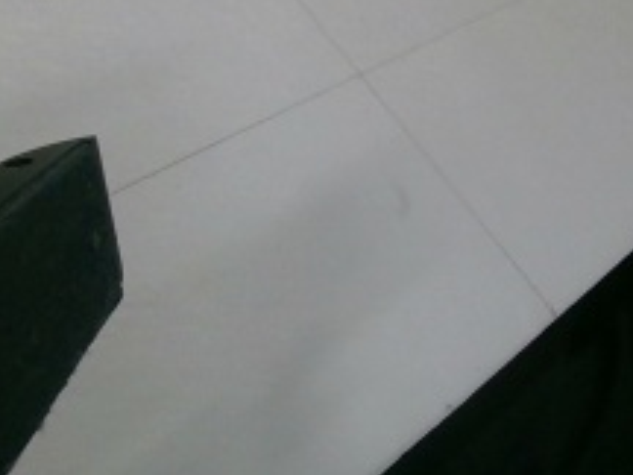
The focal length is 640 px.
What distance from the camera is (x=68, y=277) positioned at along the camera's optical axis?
0.08m

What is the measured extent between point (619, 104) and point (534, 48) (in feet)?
0.14

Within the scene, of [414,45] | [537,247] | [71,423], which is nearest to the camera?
[71,423]

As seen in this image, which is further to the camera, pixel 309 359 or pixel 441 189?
pixel 441 189

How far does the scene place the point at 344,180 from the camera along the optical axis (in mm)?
205

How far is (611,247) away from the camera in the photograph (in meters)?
0.22

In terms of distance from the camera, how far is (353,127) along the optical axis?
21.4cm

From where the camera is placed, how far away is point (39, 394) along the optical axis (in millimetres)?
78

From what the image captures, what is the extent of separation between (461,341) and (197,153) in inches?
3.88

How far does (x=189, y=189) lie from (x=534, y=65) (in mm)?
147

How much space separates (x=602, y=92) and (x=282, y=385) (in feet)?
0.58

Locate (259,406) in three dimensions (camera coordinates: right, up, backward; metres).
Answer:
(-0.015, -0.044, -0.170)

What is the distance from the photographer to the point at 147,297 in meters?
0.18

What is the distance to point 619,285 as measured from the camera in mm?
225

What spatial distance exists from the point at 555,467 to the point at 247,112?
16.3 centimetres

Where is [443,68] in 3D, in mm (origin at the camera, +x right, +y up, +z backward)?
(48, 64, -235)

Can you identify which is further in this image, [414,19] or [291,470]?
[414,19]

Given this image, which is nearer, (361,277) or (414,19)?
(361,277)

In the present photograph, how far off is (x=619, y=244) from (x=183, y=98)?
158 mm

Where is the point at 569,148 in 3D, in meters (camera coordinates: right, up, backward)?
(0.096, 0.034, -0.232)

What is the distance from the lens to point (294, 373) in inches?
6.91

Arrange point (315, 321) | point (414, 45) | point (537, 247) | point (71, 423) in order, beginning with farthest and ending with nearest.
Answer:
1. point (414, 45)
2. point (537, 247)
3. point (315, 321)
4. point (71, 423)

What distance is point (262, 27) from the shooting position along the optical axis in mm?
223
